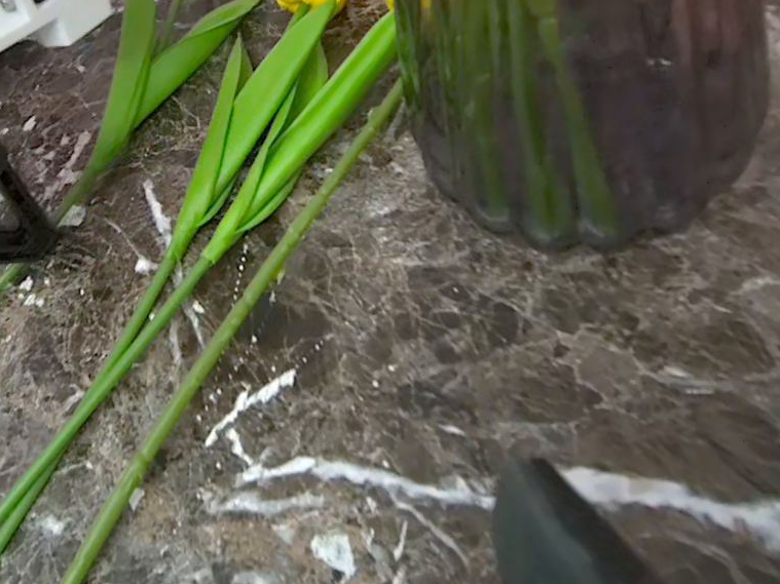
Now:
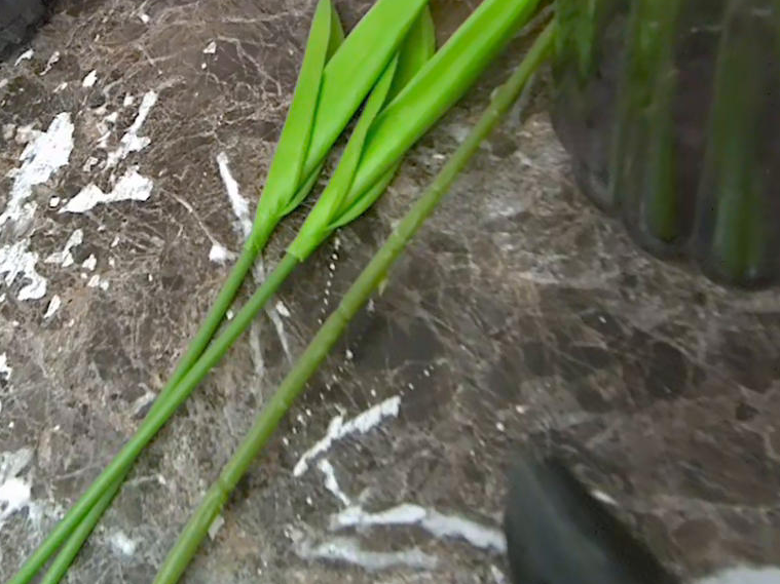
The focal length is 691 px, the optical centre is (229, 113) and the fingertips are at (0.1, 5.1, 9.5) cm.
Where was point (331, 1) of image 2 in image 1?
[243, 47]
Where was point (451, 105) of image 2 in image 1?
[338, 126]
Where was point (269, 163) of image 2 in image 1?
[188, 184]
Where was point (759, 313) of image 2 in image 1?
[571, 273]
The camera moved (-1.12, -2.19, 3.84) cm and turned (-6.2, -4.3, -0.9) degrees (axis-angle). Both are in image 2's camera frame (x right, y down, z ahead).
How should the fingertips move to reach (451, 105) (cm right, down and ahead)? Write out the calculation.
In image 1: (338, 126)
Lens distortion: small
With the camera's turn undone = (338, 126) rotated by (6.2, 4.3, 0.9) degrees = (393, 53)
Shift in x = 393 - 451 = -58 px
Pixels from centre = 393 - 229 = 164 px
Depth = (focal length × move right - pixels from centre × move ahead) / shift = (691 × (-1.12) - 164 × 3.84) / (-58) = (-773.92 - 629.76) / (-58) = -1403.68 / (-58) = 24.2 cm
Right of the camera = (x - centre x) × depth / focal length = (451 - 229) × 24.2 / 691 = 7.8 cm
Down from the camera = (y - centre y) × depth / focal length = (105 - 113) × 24.2 / 691 = -0.3 cm
Offset = (right, down, depth) - fingertips = (7.8, -0.3, 24.2) - (0.1, 5.1, 9.5) = (7.7, -5.4, 14.7) cm
Would the fingertips close on that exact spot? no
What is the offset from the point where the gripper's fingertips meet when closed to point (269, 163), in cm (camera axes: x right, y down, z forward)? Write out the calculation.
In image 1: (188, 184)
Lens distortion: small
With the camera's turn undone = (188, 184) rotated by (6.2, 4.3, 0.9) degrees = (240, 109)
Shift in y = 109 - 163 = -54 px
Pixels from centre = 109 - 113 = -4 px
Depth = (focal length × move down - pixels from centre × move ahead) / shift = (691 × (-2.19) - (-4) × 3.84) / (-54) = (-1513.29 - (-15.36)) / (-54) = -1497.93 / (-54) = 27.7 cm
Right of the camera ≈ 1.6 cm
Down from the camera ≈ 1.8 cm
Offset = (right, down, depth) - fingertips = (1.6, 1.8, 27.7) - (0.1, 5.1, 9.5) = (1.5, -3.3, 18.2) cm
Would the fingertips close on that exact spot? no
